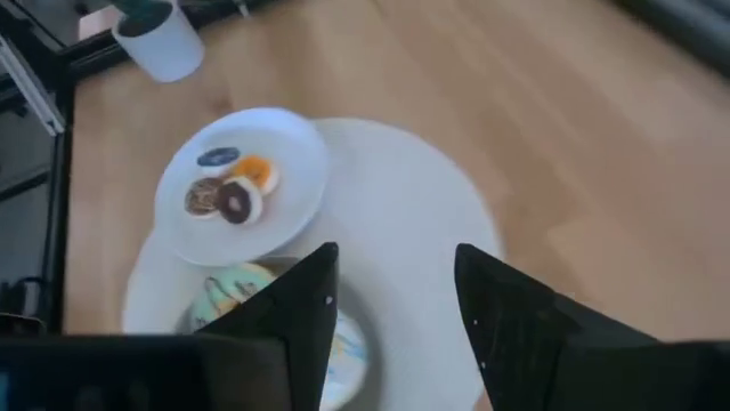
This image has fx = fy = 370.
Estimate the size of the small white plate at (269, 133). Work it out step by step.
Physical span ≈ 19.5 cm
Edges: (160, 227), (324, 145)
Apparent span = √((324 − 160)² + (227 − 145)²) = 183 px
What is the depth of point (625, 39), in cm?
41.5
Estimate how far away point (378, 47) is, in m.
0.490
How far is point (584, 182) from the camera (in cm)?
34.7
